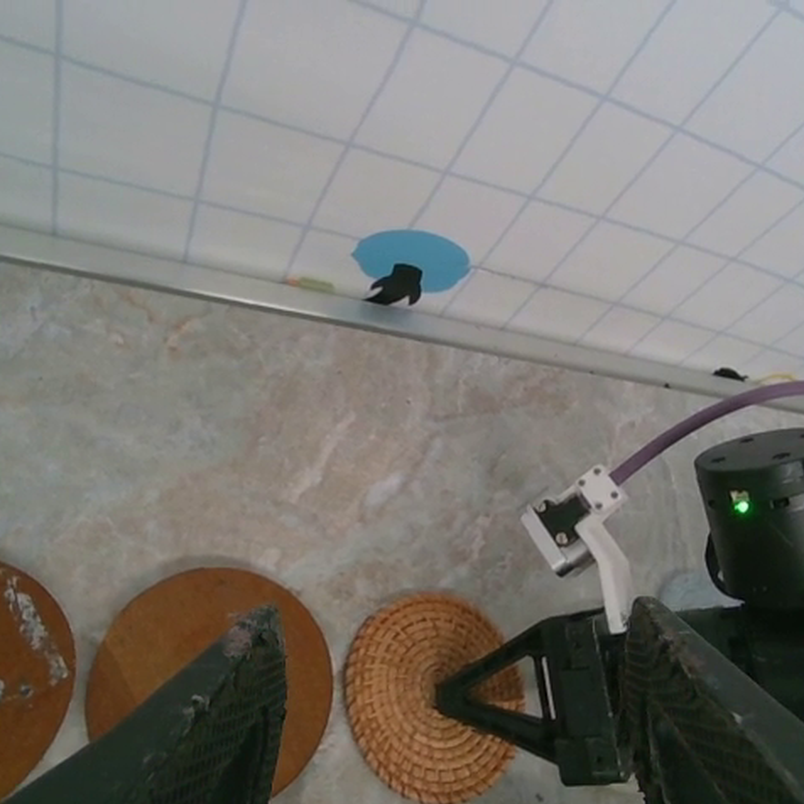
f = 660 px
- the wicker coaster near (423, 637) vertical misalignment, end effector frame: down: 20.8 cm
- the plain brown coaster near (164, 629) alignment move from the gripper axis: left: 13.2 cm, down: 15.7 cm
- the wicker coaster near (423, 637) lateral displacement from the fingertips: left: 1.5 cm
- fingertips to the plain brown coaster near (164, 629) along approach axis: 15.2 cm
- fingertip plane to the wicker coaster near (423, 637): 19.7 cm
